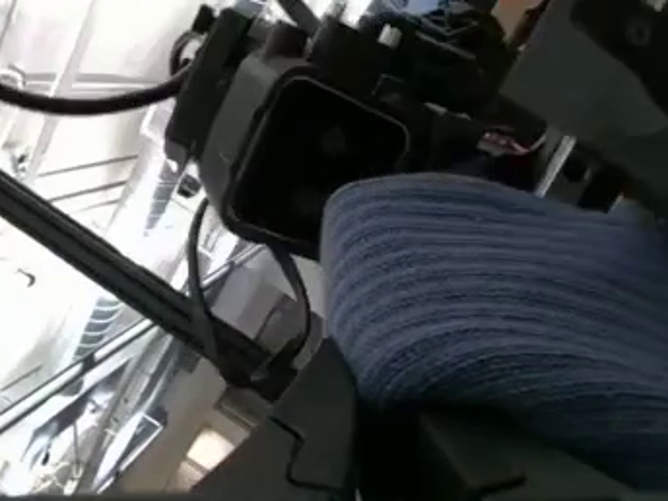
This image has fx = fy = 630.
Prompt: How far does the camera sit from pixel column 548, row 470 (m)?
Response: 0.062

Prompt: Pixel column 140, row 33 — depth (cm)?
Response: 375.0

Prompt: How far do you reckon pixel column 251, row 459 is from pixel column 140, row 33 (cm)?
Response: 409.3

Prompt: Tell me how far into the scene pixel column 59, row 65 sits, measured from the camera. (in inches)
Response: 127.1

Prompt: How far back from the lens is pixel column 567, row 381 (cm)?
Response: 8.0

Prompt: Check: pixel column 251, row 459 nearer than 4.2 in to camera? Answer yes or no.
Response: Yes

